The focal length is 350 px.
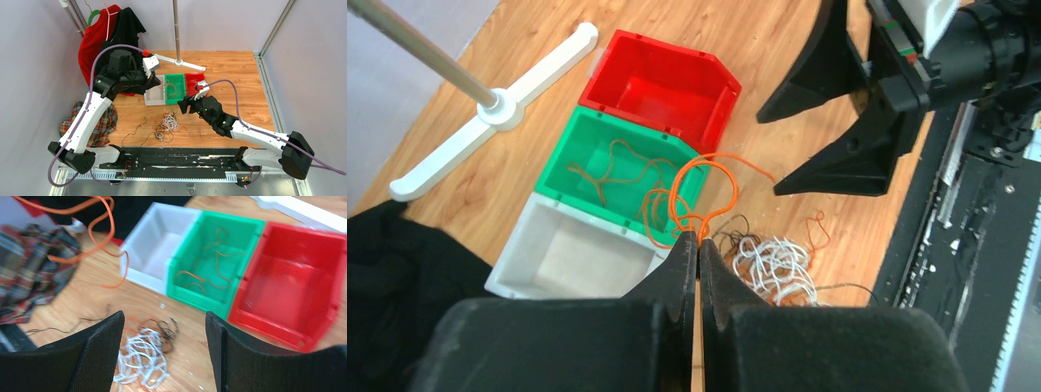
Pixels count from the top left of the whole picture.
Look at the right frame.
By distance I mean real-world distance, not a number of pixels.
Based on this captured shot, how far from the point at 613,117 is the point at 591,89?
0.051 metres

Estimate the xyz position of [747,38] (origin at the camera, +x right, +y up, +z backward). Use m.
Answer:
(0.072, 0.249, -0.542)

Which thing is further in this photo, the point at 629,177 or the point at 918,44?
the point at 629,177

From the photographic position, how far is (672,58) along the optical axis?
47.0 cm

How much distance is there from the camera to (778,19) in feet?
1.793

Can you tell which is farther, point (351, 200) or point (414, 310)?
point (351, 200)

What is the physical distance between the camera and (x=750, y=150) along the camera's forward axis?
496 mm

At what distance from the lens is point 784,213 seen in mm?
471

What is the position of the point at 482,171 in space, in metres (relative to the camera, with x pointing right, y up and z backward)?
(-0.318, 0.042, -0.512)

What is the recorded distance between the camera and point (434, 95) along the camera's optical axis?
0.549 metres

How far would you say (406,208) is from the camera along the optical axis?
50.3cm

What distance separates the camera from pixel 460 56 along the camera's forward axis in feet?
1.849

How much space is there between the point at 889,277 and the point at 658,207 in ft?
1.020

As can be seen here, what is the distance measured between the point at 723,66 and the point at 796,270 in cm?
27.9

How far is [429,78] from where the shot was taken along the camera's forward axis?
534 millimetres

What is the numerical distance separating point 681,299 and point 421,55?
435 mm

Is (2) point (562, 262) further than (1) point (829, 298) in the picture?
Yes
